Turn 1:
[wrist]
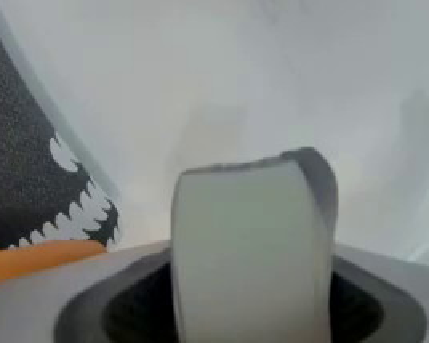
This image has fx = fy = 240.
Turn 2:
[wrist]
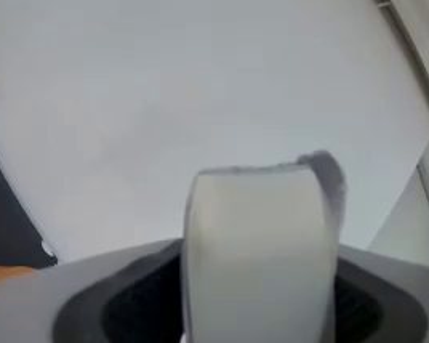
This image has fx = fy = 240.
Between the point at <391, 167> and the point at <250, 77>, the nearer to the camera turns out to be the point at <250, 77>.
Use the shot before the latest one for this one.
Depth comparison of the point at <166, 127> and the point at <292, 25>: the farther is the point at <166, 127>.
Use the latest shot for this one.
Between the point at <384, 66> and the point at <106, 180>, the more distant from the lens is the point at <384, 66>.
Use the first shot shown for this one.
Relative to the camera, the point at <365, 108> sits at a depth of 22.5 cm.
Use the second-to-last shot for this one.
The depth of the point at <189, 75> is 19.6 cm.
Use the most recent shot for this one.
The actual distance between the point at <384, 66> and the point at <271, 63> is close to 31.1 cm.
